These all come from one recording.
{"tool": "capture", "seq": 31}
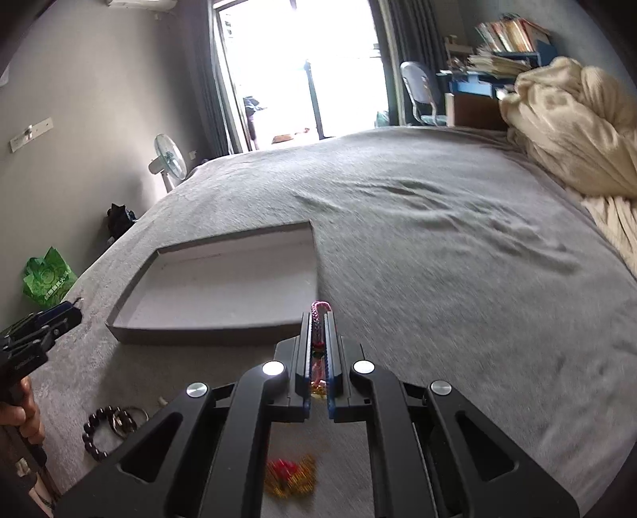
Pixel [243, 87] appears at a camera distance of 234 cm.
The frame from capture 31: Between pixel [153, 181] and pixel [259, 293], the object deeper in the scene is pixel [153, 181].
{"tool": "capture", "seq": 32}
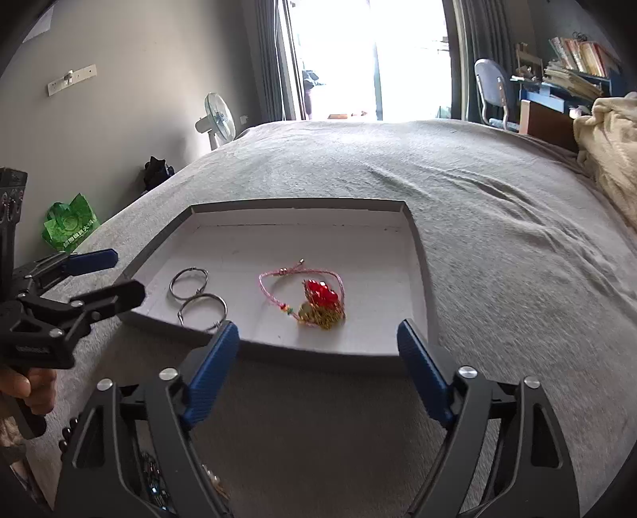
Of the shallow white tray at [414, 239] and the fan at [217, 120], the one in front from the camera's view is the shallow white tray.
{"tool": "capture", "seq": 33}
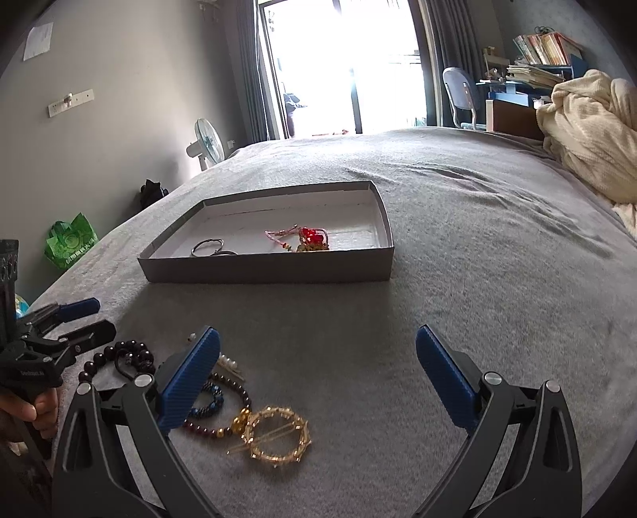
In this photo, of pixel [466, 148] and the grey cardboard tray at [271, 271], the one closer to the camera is the grey cardboard tray at [271, 271].
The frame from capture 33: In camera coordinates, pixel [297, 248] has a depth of 27 cm.
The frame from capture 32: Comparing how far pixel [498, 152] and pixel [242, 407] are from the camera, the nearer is pixel [242, 407].
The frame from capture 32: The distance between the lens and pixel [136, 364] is 16 cm.
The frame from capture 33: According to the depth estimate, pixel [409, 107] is 208 cm from the camera.
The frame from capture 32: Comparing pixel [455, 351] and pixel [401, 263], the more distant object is pixel [401, 263].
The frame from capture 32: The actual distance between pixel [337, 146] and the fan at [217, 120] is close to 135 cm.
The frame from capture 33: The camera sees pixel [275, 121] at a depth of 231 cm.
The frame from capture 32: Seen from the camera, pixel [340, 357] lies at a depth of 13 cm.
